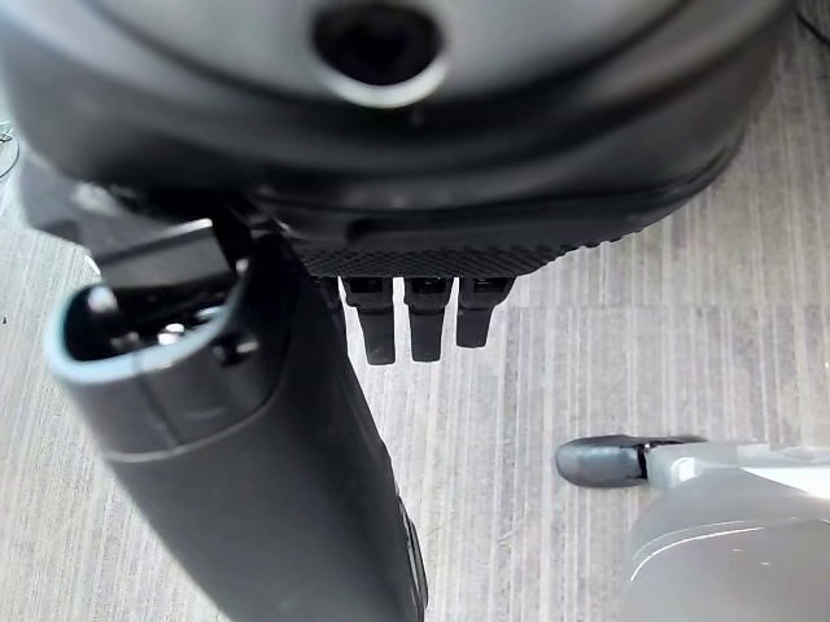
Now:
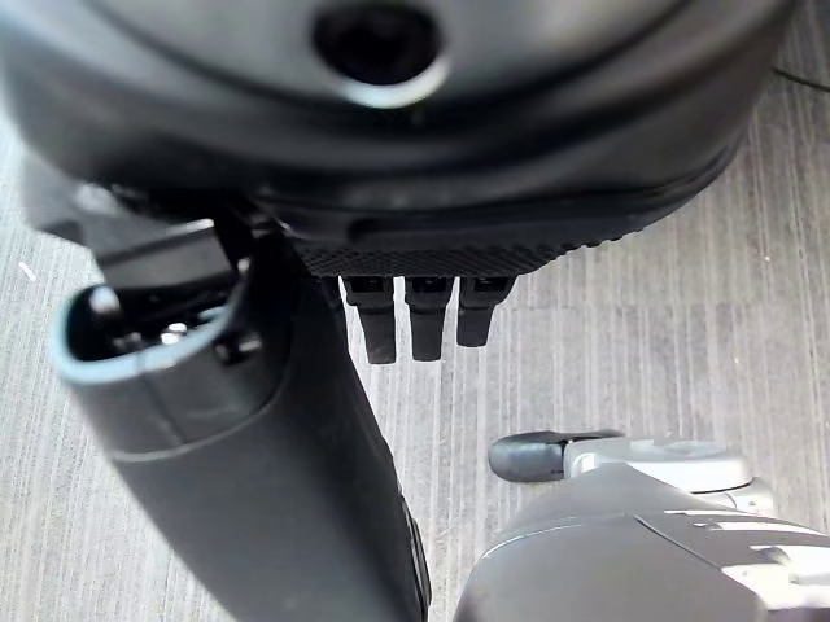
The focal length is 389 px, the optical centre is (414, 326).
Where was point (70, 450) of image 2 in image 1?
hidden
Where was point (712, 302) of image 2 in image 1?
[800, 303]
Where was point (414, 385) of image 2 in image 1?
[476, 383]
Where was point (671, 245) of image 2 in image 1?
[755, 243]
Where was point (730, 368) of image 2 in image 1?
[820, 373]
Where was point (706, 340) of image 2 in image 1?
[794, 343]
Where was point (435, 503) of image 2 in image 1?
[498, 504]
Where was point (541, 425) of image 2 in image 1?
[613, 428]
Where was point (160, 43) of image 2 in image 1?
on the gripper
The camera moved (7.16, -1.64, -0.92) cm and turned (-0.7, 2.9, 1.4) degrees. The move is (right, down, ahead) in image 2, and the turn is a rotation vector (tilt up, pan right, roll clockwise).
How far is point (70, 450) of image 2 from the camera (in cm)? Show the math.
In image 1: hidden, so can't triangulate
Depth ~ 62.6 cm
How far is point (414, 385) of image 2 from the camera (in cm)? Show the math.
In image 1: (476, 383)
Lens distortion: small
Corrected for the turn = (476, 383) rotated by (0.7, -2.9, -1.4) degrees = (457, 377)
Shift in x = 457 - 414 = 43 px
Pixels from centre = 457 - 414 = 43 px
Depth = (focal length * move right - pixels from centre * move ahead) / shift = (389 * 7.16 - 43 * (-0.92)) / 43 = (2785.24 - (-39.56)) / 43 = 2824.8 / 43 = 65.7 cm
